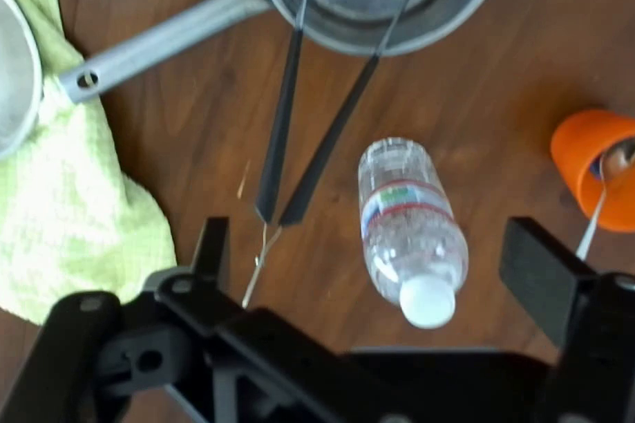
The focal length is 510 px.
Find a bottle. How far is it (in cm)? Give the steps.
Position in the image: (412, 235)
Edges: (363, 250), (452, 217)
Size in the image = sqrt((452 - 363)^2 + (250 - 217)^2) = 95 px
True size: about 5.7 cm
Depth = focal length * true size / size in the image = 510 * 5.7 / 95 = 30.6 cm
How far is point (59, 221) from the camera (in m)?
0.479
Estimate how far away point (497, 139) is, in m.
0.424
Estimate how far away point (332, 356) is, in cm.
8.6
